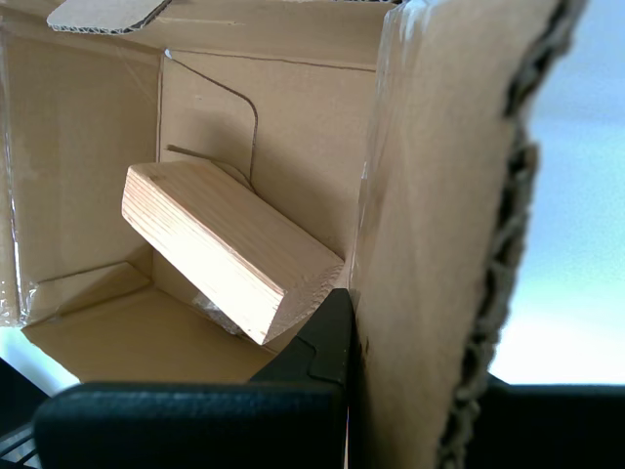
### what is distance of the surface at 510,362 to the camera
19.5 centimetres

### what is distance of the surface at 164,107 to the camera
28.5 centimetres

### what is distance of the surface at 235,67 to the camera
24.5 centimetres

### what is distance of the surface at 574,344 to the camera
17.9 centimetres

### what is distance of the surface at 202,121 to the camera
26.7 centimetres

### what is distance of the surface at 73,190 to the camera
24.9 centimetres

